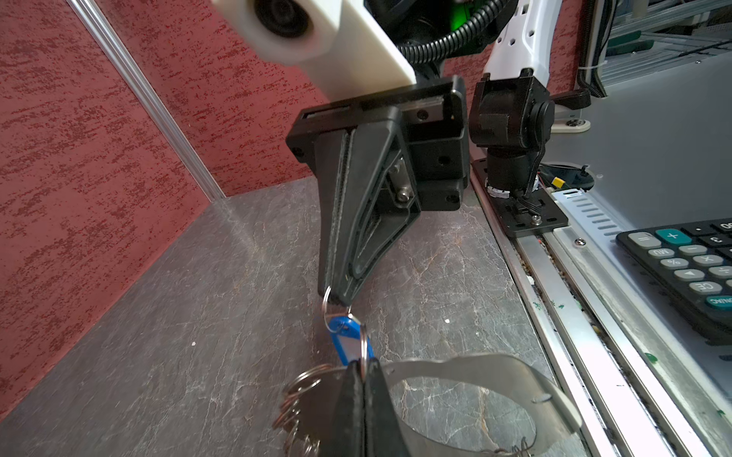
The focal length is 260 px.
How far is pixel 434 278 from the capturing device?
0.321 m

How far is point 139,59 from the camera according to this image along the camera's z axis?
0.638m

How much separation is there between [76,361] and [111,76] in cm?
59.2

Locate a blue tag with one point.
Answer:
[348, 336]

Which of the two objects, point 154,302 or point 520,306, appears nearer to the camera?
point 520,306

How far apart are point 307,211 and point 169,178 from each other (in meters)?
0.449

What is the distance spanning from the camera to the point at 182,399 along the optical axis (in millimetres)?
302

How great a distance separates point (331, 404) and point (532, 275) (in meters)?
0.247

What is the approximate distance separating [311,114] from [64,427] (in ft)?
1.598

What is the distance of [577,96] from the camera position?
0.432 m

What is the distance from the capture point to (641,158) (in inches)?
14.37

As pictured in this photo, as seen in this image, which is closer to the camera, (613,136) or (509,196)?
(509,196)

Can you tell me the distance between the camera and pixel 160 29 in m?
0.597

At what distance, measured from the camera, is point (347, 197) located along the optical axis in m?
0.121

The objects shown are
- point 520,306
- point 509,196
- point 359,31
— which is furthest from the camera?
point 509,196

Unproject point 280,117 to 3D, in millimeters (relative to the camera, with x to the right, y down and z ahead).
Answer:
(-220, -272, 685)

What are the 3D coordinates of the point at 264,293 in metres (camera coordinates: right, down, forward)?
(-0.154, 0.097, 0.398)

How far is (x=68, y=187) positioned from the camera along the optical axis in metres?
0.501
